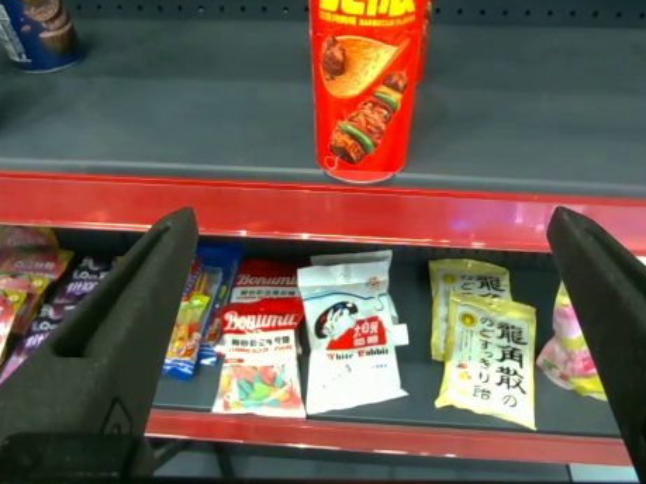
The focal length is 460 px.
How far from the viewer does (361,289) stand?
707 millimetres

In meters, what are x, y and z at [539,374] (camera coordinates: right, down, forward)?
(0.311, 0.192, 0.653)

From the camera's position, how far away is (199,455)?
3.217 feet

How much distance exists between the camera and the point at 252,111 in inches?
15.44

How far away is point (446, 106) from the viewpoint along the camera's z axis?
15.34 inches

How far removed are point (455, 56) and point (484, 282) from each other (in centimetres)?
40.3

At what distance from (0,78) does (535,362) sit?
73.8cm

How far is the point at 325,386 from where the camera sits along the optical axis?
2.094ft

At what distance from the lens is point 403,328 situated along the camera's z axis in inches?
27.08

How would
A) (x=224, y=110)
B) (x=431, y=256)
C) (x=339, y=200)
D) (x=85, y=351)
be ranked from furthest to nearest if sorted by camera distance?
(x=431, y=256), (x=224, y=110), (x=339, y=200), (x=85, y=351)

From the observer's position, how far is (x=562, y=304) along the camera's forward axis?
1.893 feet

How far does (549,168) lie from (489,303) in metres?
0.425

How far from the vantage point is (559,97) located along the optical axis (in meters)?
0.401

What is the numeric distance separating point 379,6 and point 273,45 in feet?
0.943

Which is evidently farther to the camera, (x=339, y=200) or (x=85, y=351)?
(x=339, y=200)

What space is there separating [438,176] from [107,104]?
29.4 centimetres

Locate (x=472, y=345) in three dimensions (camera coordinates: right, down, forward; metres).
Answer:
(0.216, 0.150, 0.660)

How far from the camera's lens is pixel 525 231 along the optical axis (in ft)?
1.043

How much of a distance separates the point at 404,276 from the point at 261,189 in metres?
0.505

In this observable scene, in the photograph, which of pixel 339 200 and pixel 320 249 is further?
pixel 320 249

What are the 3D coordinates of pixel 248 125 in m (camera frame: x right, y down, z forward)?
(-0.060, -0.093, 0.375)

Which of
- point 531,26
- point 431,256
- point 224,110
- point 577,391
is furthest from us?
point 431,256
